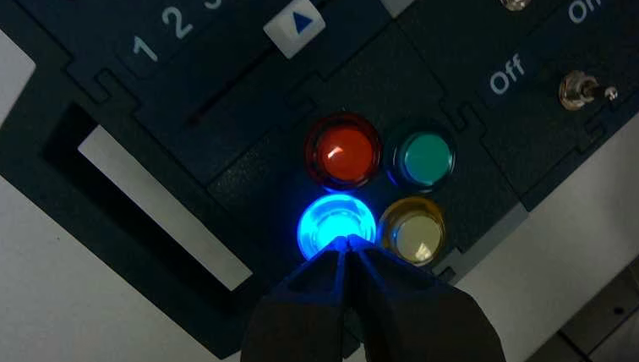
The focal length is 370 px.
Do you think the surface at (443, 323) or the surface at (541, 305) is closer to the camera?

The surface at (443, 323), it seems.

Under 20 centimeters from the camera, the surface at (54, 88)? Return a boolean.

True

Estimate depth: the lit blue button. A rough figure will do.

That's 14 centimeters.

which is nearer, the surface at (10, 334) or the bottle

This image doesn't seem to have a bottle in it.

